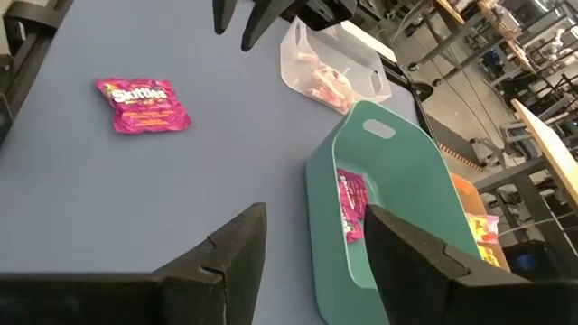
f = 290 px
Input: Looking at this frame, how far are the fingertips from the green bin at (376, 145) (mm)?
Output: Approximately 356 mm.
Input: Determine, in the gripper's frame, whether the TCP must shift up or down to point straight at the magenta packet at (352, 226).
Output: Down.
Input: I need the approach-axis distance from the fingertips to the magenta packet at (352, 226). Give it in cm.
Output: Approximately 25.6 cm.
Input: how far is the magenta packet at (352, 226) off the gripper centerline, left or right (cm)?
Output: 7.4 cm right.
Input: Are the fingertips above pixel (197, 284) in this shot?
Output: Yes.
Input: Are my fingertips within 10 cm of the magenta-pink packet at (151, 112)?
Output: No.
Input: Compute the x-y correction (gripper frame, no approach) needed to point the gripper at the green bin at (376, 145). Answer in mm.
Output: 116 mm right, 74 mm down.
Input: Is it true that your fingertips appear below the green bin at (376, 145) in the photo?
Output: Yes.
